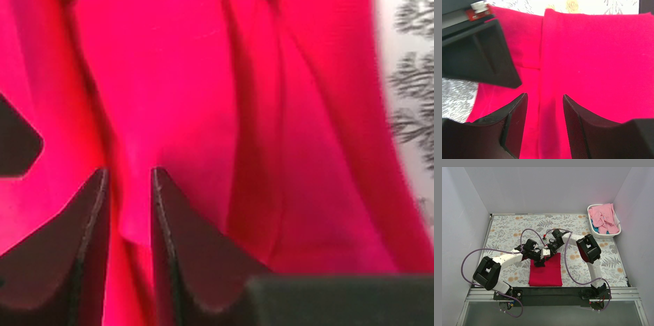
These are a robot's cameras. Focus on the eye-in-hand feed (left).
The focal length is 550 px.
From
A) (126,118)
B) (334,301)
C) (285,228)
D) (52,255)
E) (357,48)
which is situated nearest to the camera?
(334,301)

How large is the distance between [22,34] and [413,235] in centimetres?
13.6

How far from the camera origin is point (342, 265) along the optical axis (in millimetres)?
138

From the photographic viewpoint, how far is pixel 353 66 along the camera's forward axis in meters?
0.127

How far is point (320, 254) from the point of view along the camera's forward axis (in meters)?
0.141

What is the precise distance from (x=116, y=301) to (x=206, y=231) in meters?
0.097

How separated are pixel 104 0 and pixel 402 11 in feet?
0.308

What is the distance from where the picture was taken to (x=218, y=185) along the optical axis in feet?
0.502

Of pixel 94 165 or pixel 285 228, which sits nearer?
pixel 285 228

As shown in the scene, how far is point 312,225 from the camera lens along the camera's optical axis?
0.141 meters

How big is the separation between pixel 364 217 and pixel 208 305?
96 mm

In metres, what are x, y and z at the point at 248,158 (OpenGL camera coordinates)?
(0.008, 0.001, -0.147)

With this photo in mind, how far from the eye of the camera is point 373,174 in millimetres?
128

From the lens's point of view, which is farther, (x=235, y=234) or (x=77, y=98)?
(x=77, y=98)

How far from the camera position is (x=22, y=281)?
0.240 ft

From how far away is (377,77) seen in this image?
4.88 inches

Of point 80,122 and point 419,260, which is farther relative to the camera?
point 80,122

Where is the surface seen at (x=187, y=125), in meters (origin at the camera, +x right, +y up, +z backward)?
(-0.009, 0.011, -0.156)

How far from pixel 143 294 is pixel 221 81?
0.084 m

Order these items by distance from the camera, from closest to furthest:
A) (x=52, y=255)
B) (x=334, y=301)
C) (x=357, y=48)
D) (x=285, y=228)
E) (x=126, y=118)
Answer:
(x=334, y=301) < (x=52, y=255) < (x=357, y=48) < (x=285, y=228) < (x=126, y=118)

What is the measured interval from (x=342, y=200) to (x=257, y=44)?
0.043 m

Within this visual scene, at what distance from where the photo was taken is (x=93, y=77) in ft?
0.601

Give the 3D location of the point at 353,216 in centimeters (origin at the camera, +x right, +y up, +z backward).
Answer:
(3.1, -1.2, -13.3)
